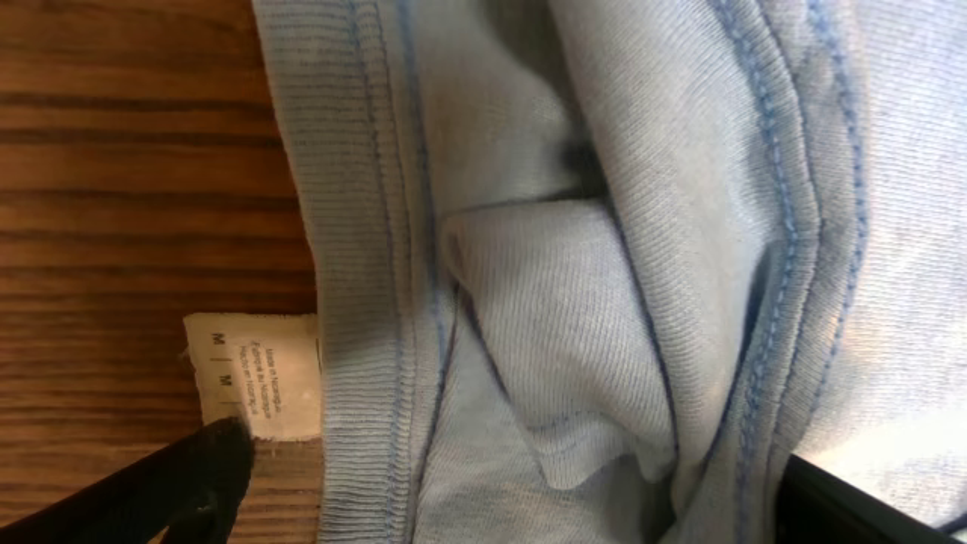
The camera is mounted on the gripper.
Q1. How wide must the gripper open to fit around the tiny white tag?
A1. 0.9 inches

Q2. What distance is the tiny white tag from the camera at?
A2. 3.5 inches

